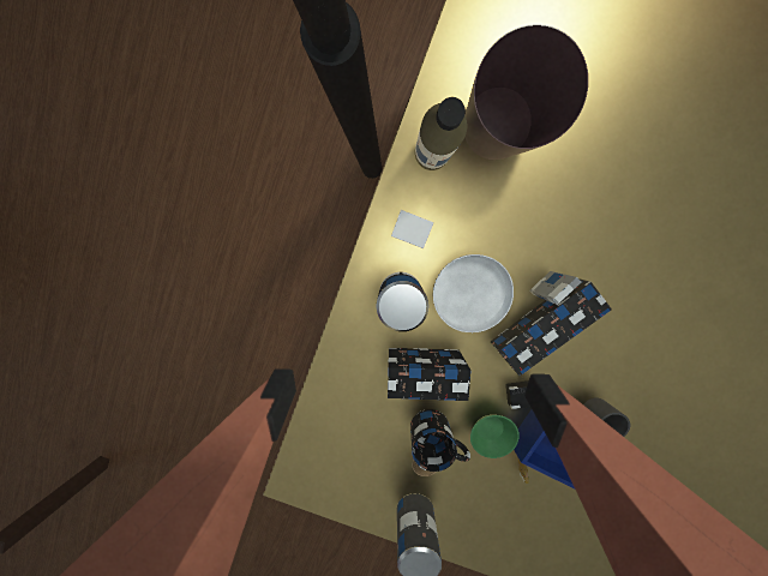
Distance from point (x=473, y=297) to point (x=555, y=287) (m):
0.12
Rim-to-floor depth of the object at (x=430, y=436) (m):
0.06
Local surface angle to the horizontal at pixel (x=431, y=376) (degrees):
1
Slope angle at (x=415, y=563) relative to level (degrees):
0
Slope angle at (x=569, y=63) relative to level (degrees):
84
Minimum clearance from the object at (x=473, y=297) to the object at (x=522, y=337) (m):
0.03
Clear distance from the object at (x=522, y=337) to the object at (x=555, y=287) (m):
0.02
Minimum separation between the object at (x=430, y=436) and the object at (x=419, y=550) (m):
0.11
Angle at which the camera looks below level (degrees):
80
